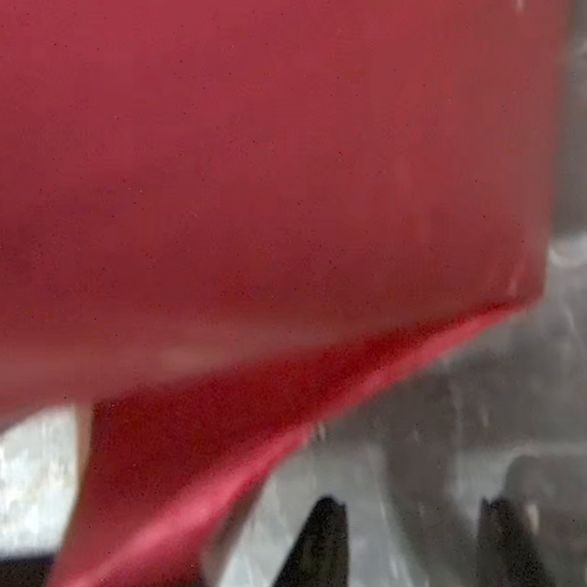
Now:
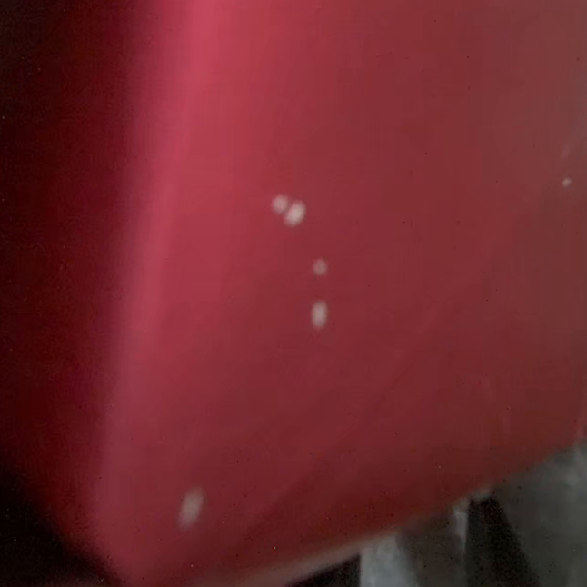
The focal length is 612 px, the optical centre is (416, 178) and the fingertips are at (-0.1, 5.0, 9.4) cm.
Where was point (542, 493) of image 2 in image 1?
[534, 363]
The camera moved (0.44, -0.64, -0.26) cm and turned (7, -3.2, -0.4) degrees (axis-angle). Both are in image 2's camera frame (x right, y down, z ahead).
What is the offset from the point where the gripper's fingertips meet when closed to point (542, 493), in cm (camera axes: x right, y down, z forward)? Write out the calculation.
In image 1: (534, 363)
Lens distortion: small, but non-square pixels can throw off triangulation
Depth ≈ 9.5 cm
Right of the camera ≈ 2.0 cm
Down from the camera ≈ 4.6 cm
Offset = (right, down, depth) - fingertips = (2.0, 4.6, 9.5) - (-0.1, 5.0, 9.4) = (2.1, -0.4, 0.1) cm
Between the fingers? maybe
